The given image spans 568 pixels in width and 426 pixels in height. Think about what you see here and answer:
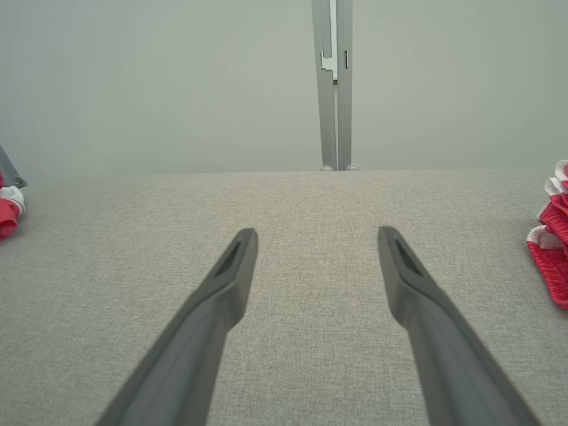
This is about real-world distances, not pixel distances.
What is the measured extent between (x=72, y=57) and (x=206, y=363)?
93.4cm

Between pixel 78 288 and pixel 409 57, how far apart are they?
682 millimetres

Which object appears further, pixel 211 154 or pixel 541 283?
pixel 211 154

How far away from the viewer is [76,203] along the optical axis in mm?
463

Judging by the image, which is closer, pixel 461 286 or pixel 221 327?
pixel 221 327

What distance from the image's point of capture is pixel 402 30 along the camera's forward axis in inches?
22.99

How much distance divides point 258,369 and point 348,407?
0.217ft

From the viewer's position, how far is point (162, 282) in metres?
0.295

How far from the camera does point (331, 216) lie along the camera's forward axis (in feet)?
1.145

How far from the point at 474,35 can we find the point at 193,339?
737 millimetres

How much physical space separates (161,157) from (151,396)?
2.876ft

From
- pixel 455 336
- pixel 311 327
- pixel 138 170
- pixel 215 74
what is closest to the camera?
pixel 455 336

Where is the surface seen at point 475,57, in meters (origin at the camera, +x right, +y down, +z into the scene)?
(0.391, -0.319, 0.579)

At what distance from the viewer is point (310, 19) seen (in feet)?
1.998

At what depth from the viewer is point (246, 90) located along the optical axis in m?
0.713

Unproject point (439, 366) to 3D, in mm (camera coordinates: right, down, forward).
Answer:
(33, 33, 62)

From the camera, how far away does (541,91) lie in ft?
1.908

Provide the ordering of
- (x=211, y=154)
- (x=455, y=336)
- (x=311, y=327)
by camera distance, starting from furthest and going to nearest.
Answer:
1. (x=211, y=154)
2. (x=311, y=327)
3. (x=455, y=336)

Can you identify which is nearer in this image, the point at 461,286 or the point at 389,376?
the point at 389,376

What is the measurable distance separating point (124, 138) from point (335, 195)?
0.693 meters

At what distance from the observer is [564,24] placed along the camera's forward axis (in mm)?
512

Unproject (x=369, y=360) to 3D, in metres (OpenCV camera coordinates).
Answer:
(0.060, 0.104, 0.207)

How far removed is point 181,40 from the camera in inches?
26.75
